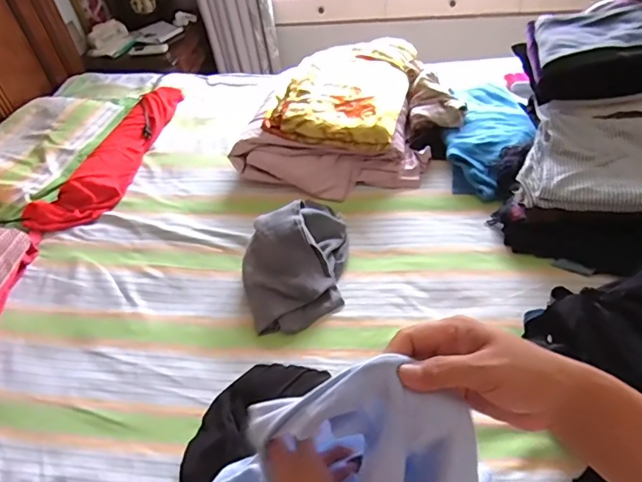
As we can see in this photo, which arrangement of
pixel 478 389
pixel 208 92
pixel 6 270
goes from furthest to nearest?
pixel 208 92 > pixel 6 270 > pixel 478 389

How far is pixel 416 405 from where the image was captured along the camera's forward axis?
1.069 feet

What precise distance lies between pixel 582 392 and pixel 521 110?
4.060ft

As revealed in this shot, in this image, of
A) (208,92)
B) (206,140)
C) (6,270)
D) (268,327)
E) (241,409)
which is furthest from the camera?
(208,92)

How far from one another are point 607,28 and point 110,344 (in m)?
1.342

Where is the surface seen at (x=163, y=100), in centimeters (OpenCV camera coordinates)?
(-52.6, -47.1, 162.4)

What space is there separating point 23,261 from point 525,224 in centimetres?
118.9

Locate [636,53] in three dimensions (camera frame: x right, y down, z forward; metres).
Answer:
(0.676, -0.401, 1.003)

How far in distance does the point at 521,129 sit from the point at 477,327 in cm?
112.0

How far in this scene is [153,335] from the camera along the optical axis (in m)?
1.025

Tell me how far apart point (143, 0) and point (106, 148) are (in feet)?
3.739

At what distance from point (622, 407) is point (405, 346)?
0.147m

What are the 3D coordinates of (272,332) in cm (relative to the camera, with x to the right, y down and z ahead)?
(-9.8, 18.6, 98.3)

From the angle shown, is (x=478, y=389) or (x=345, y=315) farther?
(x=345, y=315)

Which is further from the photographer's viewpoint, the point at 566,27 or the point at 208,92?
the point at 208,92

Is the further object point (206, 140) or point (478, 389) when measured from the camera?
point (206, 140)

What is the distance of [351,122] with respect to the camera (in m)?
1.241

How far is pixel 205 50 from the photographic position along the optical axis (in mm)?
2335

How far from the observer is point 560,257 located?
1.049 meters

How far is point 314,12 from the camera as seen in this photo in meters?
2.331

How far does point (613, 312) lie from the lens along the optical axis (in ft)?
2.503

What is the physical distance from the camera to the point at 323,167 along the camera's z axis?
50.46 inches

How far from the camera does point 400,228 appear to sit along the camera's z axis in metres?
1.173
